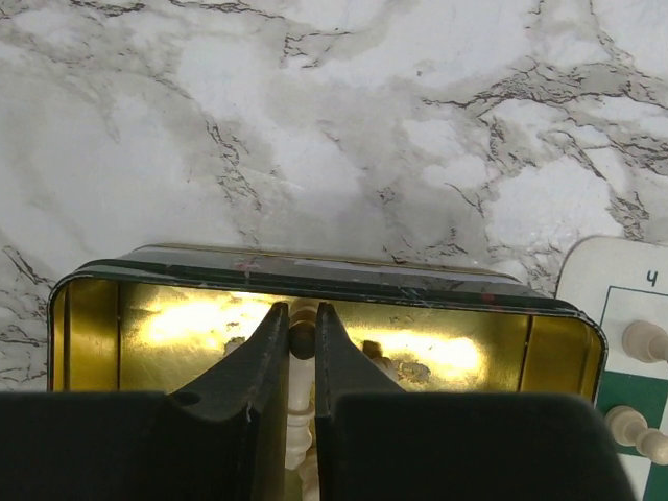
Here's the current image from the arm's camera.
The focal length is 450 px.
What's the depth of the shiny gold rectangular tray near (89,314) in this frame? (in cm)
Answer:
16.5cm
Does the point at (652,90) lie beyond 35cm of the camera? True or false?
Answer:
False
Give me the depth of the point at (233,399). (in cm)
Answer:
7.3cm
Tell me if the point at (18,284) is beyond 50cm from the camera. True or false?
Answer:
False
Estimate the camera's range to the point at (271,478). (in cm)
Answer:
7.5cm
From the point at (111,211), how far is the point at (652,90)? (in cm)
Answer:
23.6cm
